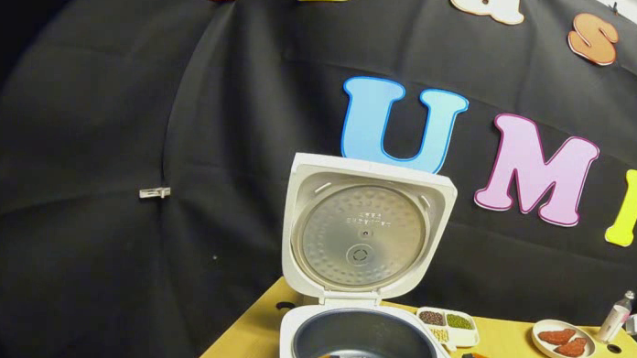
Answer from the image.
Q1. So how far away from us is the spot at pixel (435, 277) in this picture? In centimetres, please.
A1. approx. 73.4 centimetres

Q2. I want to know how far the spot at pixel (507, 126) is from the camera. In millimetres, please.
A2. approx. 658 millimetres

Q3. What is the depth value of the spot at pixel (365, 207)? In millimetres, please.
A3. approx. 396 millimetres

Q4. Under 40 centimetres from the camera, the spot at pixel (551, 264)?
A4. no

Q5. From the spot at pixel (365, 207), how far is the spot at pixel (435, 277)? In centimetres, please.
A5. approx. 50.6 centimetres

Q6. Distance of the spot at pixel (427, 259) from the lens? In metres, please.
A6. approx. 0.427 metres

